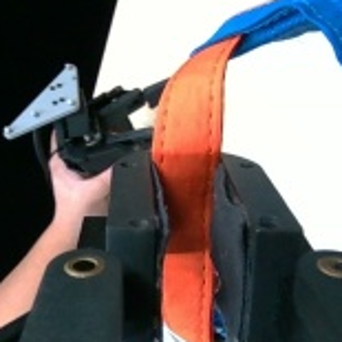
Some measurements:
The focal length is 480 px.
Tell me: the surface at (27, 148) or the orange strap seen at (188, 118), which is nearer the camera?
Going with the orange strap seen at (188, 118).

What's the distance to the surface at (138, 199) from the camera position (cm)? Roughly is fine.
9 cm from the camera.

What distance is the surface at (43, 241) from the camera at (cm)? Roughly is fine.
About 53 cm from the camera.

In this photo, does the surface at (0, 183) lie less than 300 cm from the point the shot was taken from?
yes

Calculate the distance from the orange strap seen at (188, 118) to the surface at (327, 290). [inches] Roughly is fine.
My estimate is 2 in.

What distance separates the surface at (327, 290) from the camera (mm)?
68 mm or so.

